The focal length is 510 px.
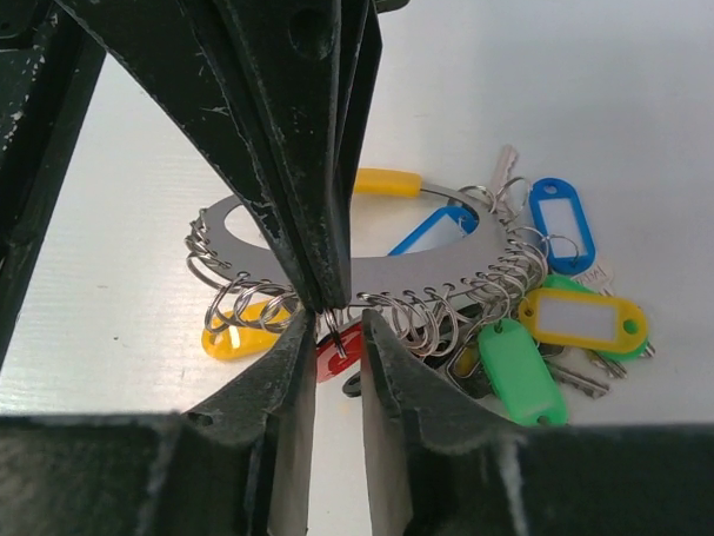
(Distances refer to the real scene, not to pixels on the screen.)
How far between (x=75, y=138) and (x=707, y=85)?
1.128ft

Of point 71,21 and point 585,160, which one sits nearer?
point 585,160

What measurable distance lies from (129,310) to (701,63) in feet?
1.016

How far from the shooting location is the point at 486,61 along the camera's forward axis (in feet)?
0.891

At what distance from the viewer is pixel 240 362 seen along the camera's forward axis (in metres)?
0.222

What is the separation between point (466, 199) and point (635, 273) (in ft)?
0.260

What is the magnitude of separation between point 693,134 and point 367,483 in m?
0.220

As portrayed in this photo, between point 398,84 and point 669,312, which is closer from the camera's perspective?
point 669,312

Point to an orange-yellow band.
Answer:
[388, 184]

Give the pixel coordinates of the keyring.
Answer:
[394, 269]

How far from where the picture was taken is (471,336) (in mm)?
201

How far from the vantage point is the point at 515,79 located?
0.265 m

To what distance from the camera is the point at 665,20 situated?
0.270 metres

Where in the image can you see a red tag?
(335, 355)

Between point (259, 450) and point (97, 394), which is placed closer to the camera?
point (259, 450)

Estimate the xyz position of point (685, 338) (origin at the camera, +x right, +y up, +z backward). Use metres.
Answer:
(0.134, -0.029, -0.209)

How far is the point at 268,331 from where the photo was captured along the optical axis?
210 mm

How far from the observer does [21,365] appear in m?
0.232

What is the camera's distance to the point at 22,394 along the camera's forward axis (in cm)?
22.7

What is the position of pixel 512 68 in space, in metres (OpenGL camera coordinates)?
(0.082, 0.105, -0.268)
